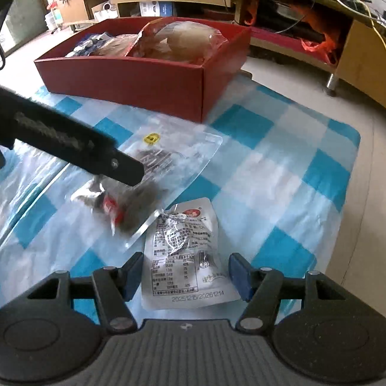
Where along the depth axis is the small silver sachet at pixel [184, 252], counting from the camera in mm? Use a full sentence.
The small silver sachet at pixel [184, 252] sits 135 millimetres from the camera.
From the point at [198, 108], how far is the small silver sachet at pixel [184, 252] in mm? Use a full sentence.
Measured point to point, the point at [198, 108] and the small silver sachet at pixel [184, 252] are 144 millimetres apart.
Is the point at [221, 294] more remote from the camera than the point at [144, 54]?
No
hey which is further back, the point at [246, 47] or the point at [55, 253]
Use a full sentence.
In terms of distance to the camera, between the point at [246, 47] and the point at [55, 253] the larger belongs to the point at [246, 47].
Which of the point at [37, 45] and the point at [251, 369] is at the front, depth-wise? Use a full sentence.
Of the point at [37, 45] and the point at [251, 369], the shallower in depth is the point at [251, 369].
